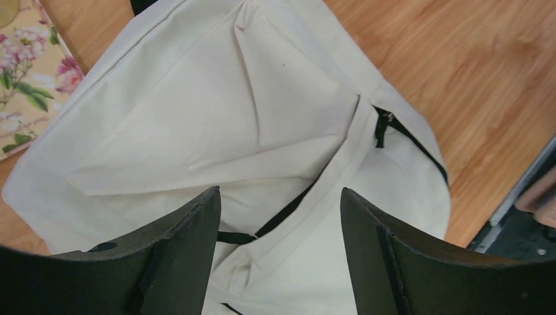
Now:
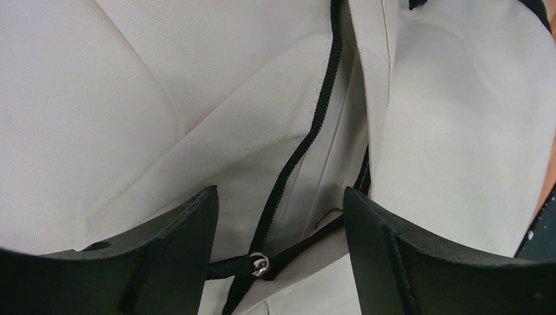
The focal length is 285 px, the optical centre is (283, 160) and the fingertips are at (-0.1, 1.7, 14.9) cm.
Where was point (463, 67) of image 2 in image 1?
[402, 185]
